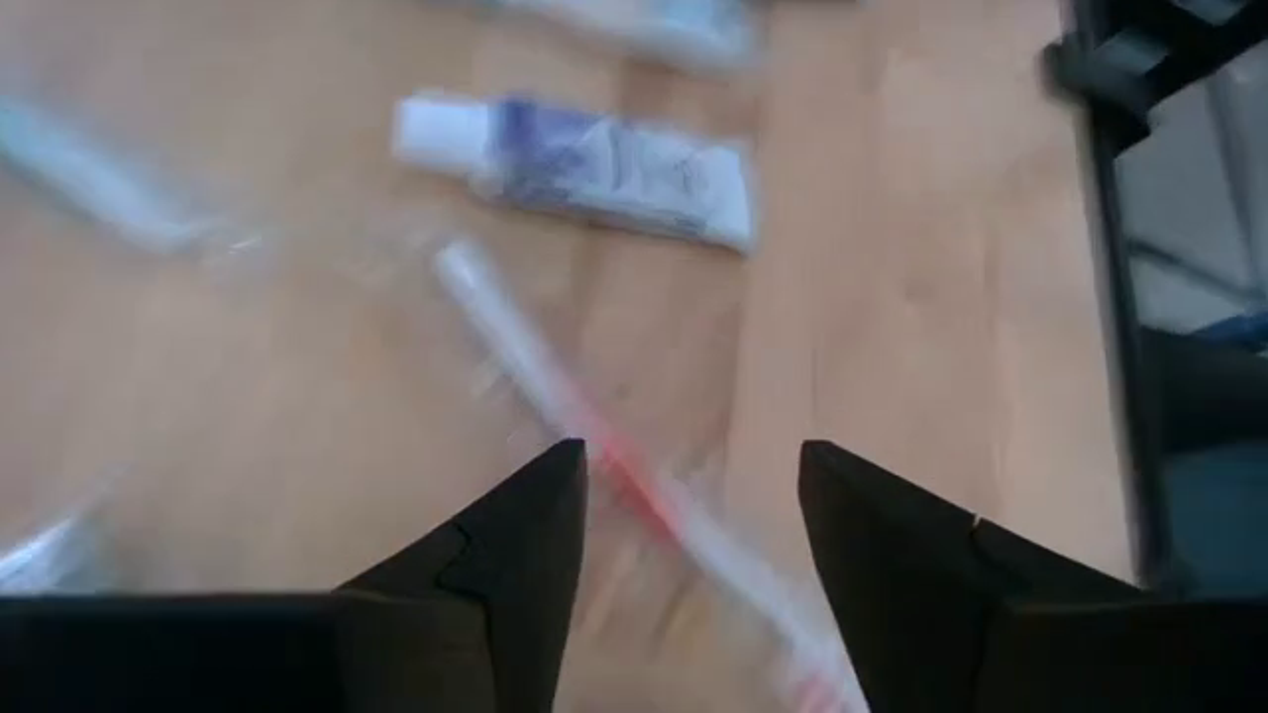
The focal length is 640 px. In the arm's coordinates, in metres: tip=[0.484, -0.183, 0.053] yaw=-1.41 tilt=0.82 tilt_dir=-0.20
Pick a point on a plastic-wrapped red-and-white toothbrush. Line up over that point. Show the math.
Plastic-wrapped red-and-white toothbrush: at (654, 504)
Going straight down, the gripper lands at: (606, 521)
Offset right in the picture: about 0.012 m
Offset up in the picture: about 0.005 m
Picture right, in the arm's axes = (cos(yaw), sin(yaw)) = (cos(-1.41), sin(-1.41)) = (0.160, -0.987)
Picture up, in the arm's axes = (-sin(yaw), cos(yaw)) = (0.987, 0.160)
Move = offset right * picture right + offset up * picture up = 0.012 * (0.160, -0.987) + 0.005 * (0.987, 0.160) = (0.007, -0.011) m
Target = tip + move = (0.484, -0.183) + (0.007, -0.011) = (0.491, -0.194) m
Length of the move = sqrt(0.007^2 + (-0.011)^2) = 0.013 m
Lined up before moving (within 0.02 m)? 0.013 < 0.02, so yes
